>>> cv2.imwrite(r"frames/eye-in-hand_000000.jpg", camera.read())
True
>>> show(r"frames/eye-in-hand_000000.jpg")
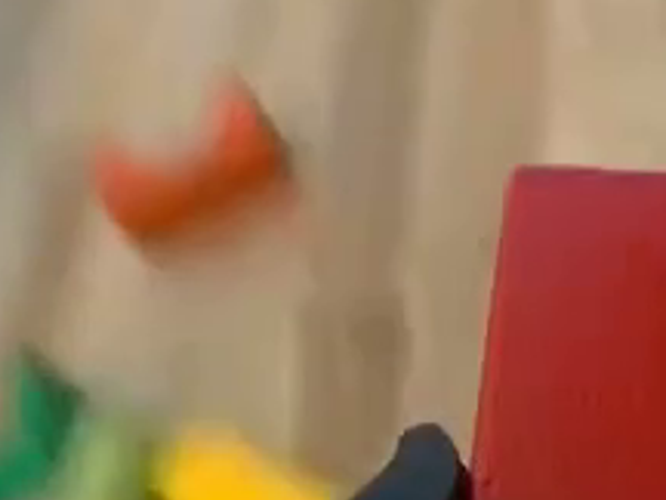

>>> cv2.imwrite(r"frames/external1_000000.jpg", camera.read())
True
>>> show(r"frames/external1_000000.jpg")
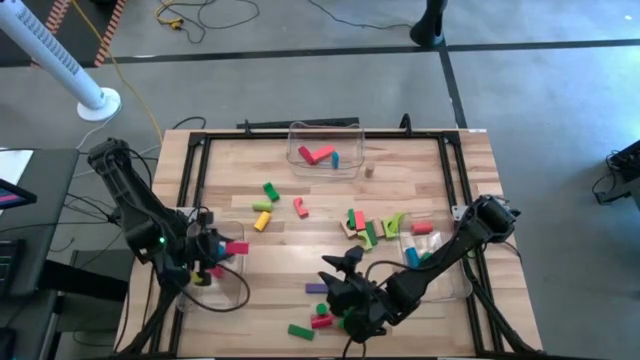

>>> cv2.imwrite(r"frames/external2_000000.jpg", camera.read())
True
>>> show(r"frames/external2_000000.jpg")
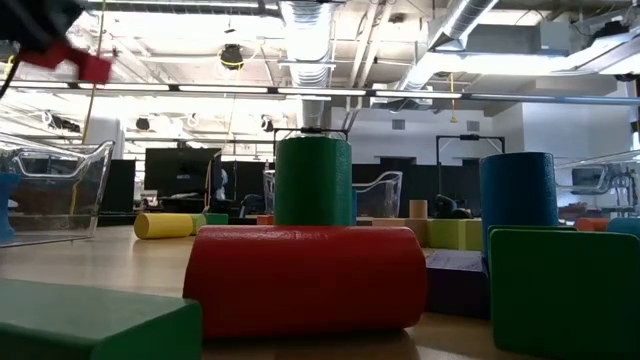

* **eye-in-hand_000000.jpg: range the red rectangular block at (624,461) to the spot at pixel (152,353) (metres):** 0.281
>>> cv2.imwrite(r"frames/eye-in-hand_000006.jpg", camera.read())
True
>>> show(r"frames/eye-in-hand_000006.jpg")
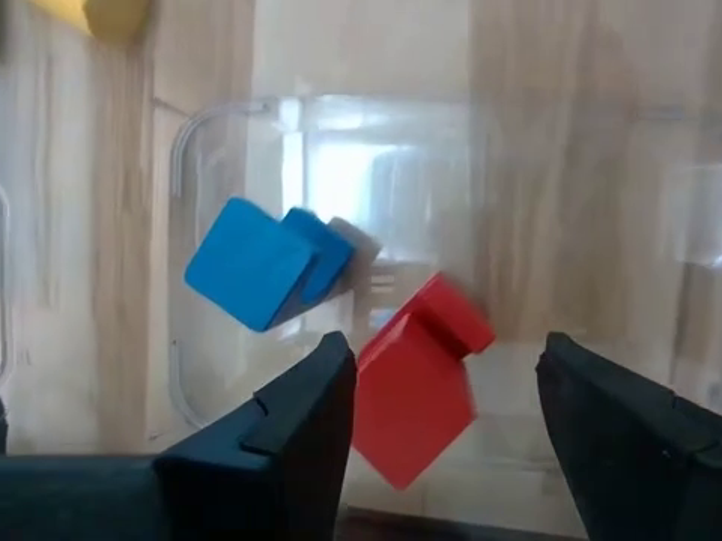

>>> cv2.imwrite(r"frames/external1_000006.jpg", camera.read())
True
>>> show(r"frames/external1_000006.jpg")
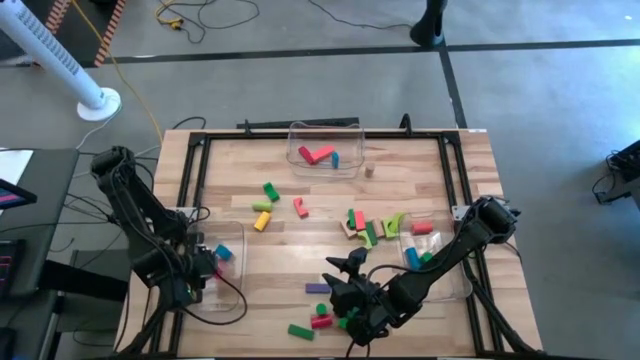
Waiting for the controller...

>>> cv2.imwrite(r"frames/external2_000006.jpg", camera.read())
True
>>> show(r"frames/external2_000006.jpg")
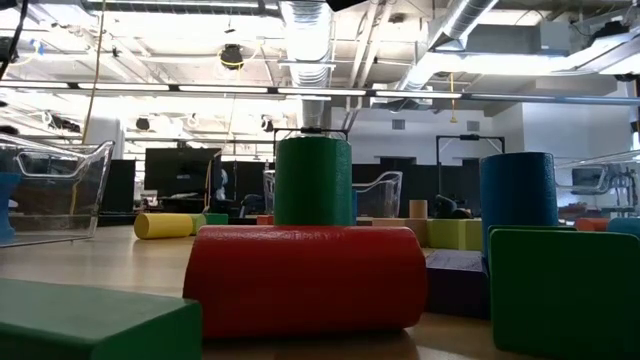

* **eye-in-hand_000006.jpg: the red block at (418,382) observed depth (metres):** 0.150
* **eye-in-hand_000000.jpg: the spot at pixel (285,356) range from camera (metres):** 0.333
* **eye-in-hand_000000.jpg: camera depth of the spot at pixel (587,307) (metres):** 0.102
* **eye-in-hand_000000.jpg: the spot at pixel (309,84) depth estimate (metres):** 0.388
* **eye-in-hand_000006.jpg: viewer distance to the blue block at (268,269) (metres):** 0.141
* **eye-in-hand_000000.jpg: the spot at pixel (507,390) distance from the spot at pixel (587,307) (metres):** 0.013
